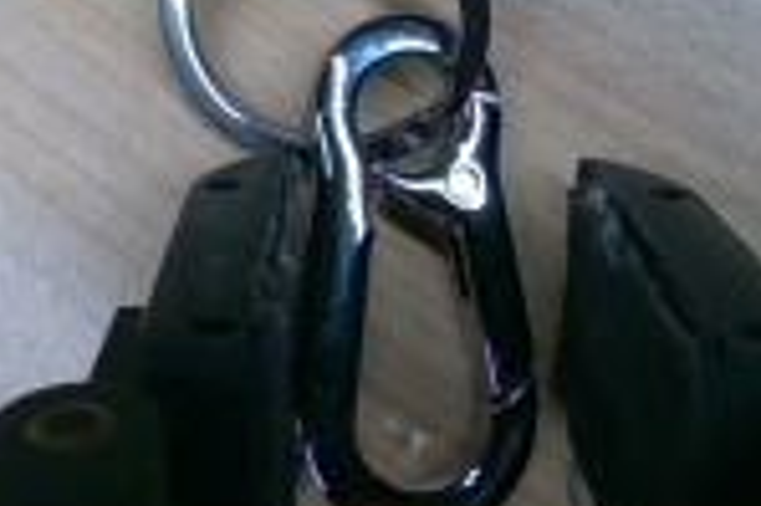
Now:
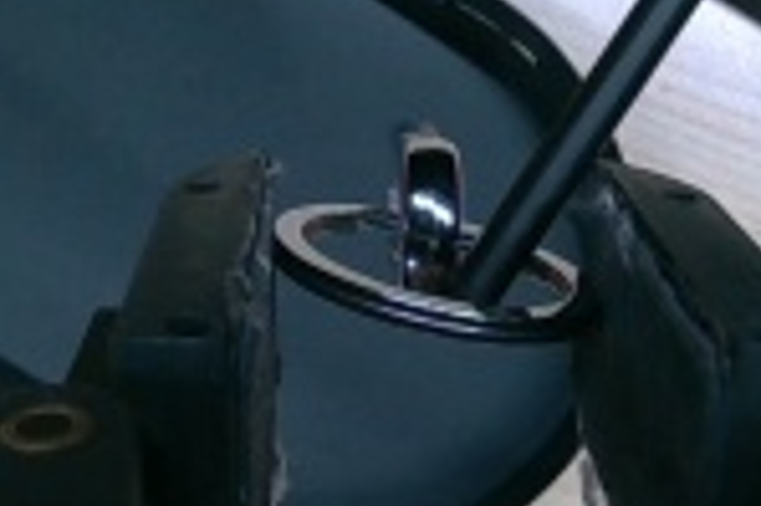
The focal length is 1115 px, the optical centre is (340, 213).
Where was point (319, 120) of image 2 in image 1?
out of view
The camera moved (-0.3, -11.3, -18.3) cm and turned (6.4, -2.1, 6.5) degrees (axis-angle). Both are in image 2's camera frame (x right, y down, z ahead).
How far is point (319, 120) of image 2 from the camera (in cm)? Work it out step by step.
Match in image 1: out of view, so can't triangulate
Estimated depth: about 29.2 cm
